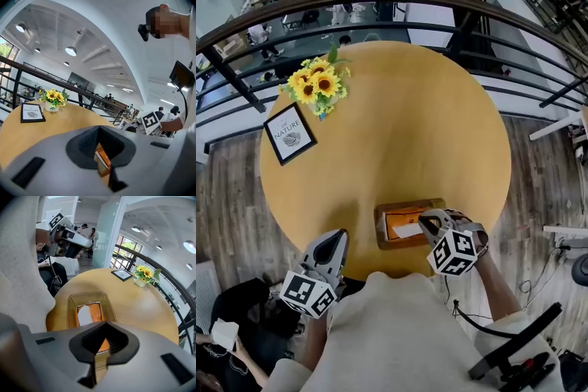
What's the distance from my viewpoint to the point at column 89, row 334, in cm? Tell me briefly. Roughly 6.6 cm.
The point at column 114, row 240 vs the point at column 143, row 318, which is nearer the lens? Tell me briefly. Should be the point at column 143, row 318.
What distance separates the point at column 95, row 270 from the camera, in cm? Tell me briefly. I'd say 50.5 cm.
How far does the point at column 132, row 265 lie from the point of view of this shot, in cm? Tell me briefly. 97.0 cm, roughly.
